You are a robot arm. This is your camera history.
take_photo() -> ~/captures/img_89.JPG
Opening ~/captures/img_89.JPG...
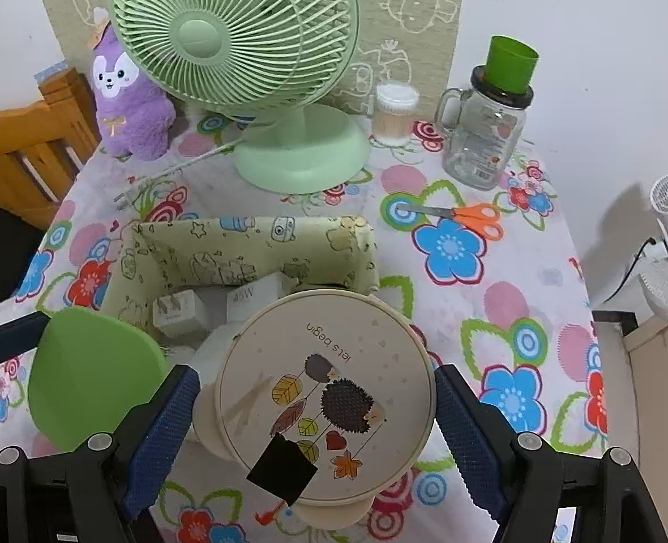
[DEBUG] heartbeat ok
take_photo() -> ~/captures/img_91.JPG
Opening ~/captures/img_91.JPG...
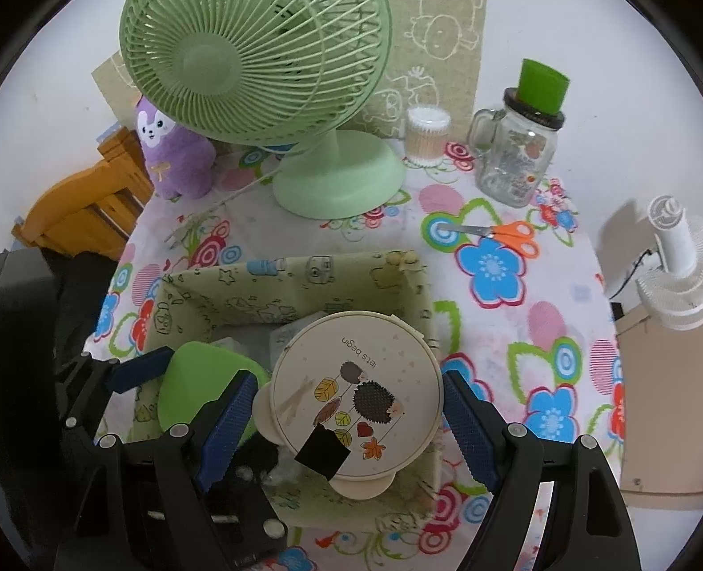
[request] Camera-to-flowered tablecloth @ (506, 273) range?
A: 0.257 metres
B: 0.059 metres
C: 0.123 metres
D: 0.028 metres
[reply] A: 0.257 metres
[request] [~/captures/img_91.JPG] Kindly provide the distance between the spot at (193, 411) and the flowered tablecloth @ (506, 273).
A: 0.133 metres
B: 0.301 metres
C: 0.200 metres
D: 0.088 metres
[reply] B: 0.301 metres
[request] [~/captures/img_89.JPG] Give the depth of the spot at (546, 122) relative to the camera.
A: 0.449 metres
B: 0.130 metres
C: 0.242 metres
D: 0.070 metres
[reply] A: 0.449 metres
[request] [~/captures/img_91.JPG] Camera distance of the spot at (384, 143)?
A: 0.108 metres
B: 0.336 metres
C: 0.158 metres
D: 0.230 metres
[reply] B: 0.336 metres
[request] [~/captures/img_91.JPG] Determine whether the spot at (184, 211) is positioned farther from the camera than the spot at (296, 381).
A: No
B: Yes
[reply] B: Yes
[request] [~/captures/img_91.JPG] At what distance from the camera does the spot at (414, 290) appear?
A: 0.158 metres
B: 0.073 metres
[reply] A: 0.158 metres
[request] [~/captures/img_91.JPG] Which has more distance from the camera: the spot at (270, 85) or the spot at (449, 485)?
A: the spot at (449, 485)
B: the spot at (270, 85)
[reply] A: the spot at (449, 485)
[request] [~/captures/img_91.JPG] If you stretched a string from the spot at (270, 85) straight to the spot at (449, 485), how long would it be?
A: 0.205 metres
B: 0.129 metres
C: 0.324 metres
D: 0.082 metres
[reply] C: 0.324 metres
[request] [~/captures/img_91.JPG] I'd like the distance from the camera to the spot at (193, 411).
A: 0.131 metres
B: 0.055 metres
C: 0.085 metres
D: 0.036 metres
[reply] A: 0.131 metres
